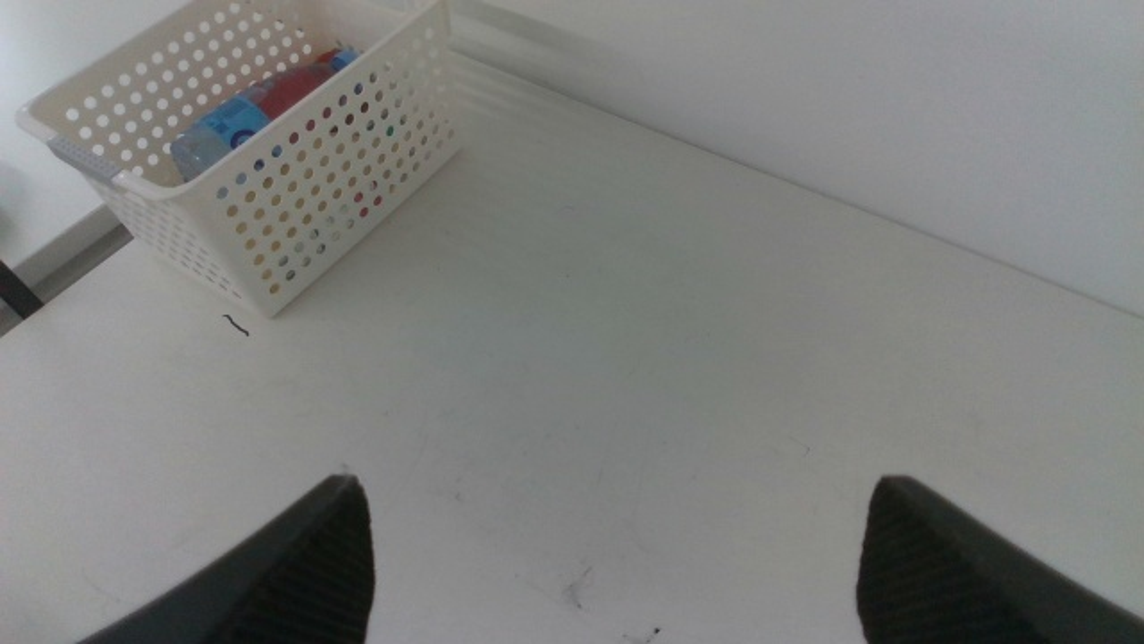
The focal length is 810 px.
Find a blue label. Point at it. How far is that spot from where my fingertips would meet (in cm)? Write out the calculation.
Where the fingertips would meet: pixel (610, 544), depth ~ 11.9 cm
Blue label: pixel (236, 118), depth ~ 64.9 cm
Forward = object depth - fingertip depth = 64.9 - 11.9 = 53.0 cm
Right of the fingertips ~ -26.6 cm
Down from the fingertips ~ -19.8 cm
Total distance = sqrt(forward**2 + right**2 + down**2) = sqrt(53.0**2 + (-26.6)**2 + (-19.8)**2) = 62.5 cm
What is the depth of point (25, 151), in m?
0.761
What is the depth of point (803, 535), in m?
0.469
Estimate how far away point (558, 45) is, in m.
0.718
